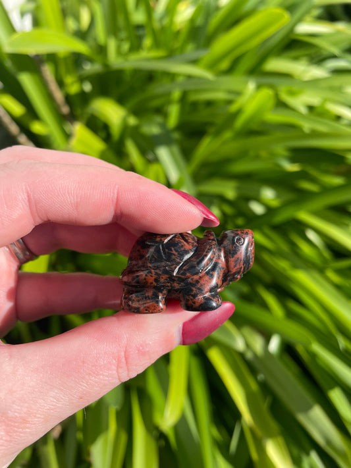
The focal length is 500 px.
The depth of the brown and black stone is one hundred fifty-nine millimetres.
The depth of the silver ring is one hundred ninety-one millimetres.
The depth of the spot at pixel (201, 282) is one hundred fifty-nine millimetres.
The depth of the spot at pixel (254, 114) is two hundred thirty-two millimetres.
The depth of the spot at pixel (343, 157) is two hundred thirty-five millimetres.
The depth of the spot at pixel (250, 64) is two hundred sixty-nine millimetres.
